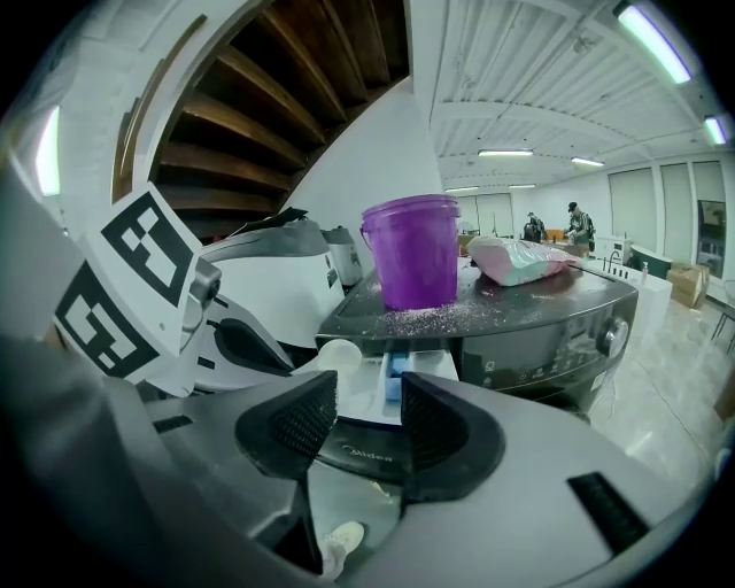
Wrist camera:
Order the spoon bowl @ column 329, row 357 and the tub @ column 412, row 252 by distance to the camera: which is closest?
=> The spoon bowl
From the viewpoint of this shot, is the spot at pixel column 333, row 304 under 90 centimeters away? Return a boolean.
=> True
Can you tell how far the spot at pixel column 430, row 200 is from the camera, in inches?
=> 8.4 inches
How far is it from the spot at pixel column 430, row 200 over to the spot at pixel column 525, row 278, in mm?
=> 241 millimeters
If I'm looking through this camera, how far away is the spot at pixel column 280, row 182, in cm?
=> 137.7 centimeters
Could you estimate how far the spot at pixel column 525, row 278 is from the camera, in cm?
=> 26.3 centimeters
